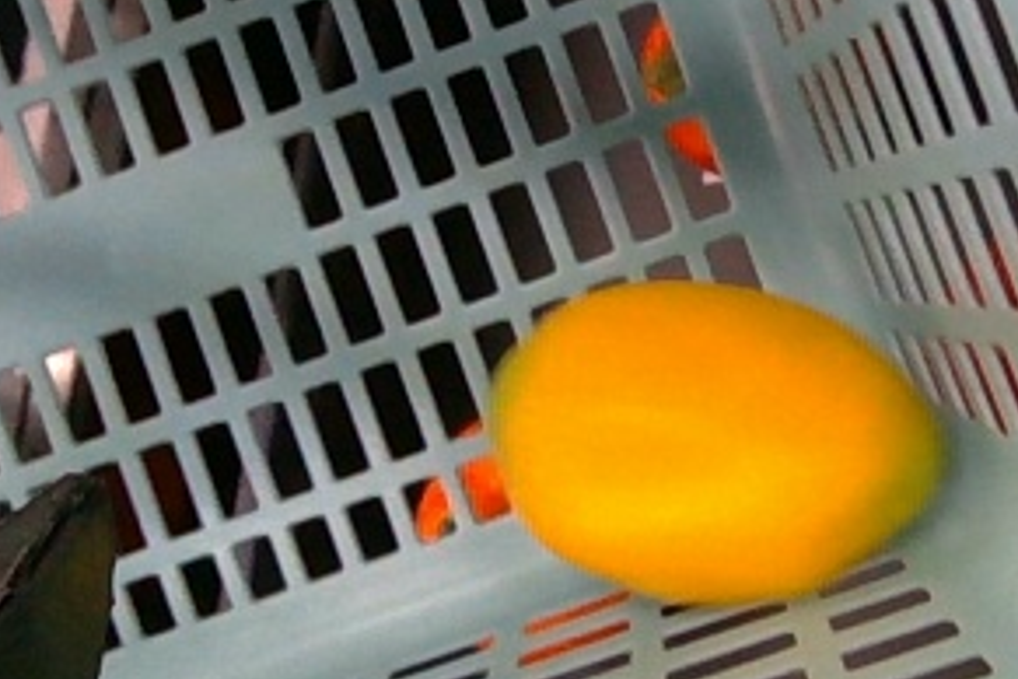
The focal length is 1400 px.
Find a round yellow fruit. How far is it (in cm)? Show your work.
Location: (708, 442)
Endpoints: (495, 442), (942, 442)
Span in pixels = 942 - 495 = 447 px
Physical span ≈ 8.9 cm
Distance from the camera = focal length × physical span / span in pixels = 1400 × 8.9 / 447 = 27.9 cm
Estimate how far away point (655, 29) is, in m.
0.324
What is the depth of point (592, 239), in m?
0.330
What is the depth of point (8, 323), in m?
0.323
